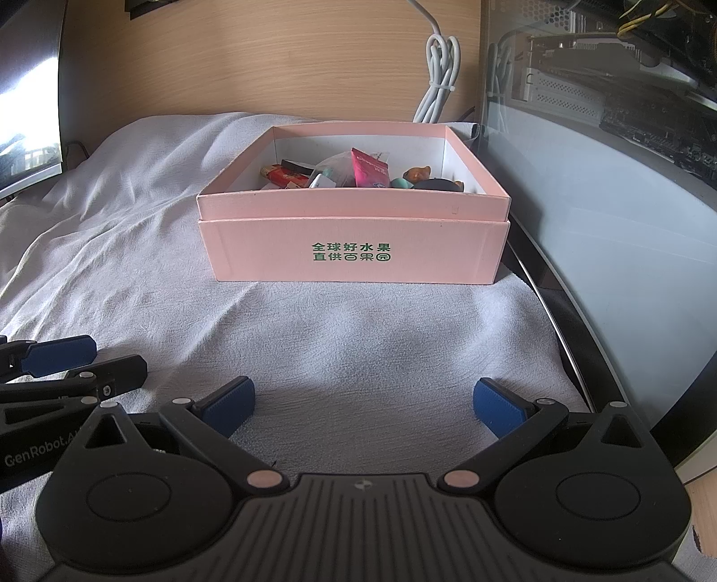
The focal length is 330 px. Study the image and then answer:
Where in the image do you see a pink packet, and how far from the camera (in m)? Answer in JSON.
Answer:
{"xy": [370, 170], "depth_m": 0.260}

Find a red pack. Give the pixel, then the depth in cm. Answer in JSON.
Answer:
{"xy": [282, 176], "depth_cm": 28.1}

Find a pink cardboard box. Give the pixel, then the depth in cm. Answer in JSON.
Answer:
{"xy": [354, 251], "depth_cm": 20.8}

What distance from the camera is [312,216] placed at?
19.3 cm

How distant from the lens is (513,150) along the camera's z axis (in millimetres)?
247

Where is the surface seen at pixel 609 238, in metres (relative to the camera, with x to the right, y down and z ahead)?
(0.120, -0.032, 0.128)

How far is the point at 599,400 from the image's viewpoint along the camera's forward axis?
0.12m

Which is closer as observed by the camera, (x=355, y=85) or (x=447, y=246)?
(x=447, y=246)

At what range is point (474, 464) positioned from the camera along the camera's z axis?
61mm

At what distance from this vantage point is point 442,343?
17.8 centimetres

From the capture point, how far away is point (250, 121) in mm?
347

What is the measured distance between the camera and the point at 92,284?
22.5 centimetres

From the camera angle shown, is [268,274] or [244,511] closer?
[244,511]

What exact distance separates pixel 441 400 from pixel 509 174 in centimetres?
21.2

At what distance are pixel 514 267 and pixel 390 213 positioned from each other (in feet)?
0.36

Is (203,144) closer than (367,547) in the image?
No

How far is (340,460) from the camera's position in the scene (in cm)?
12.6

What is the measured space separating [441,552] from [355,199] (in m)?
0.18

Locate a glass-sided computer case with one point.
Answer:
(605, 157)

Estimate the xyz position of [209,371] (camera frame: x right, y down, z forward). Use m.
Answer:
(-0.082, 0.037, 0.162)
